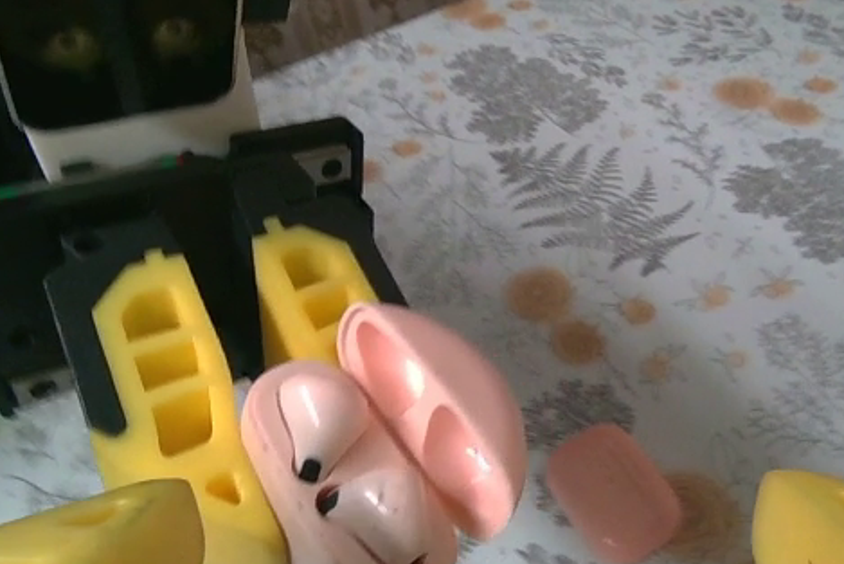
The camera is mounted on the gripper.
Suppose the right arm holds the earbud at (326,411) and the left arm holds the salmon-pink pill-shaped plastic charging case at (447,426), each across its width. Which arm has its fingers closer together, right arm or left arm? Right arm
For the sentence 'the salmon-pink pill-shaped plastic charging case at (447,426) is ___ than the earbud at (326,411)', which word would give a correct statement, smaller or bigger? Bigger
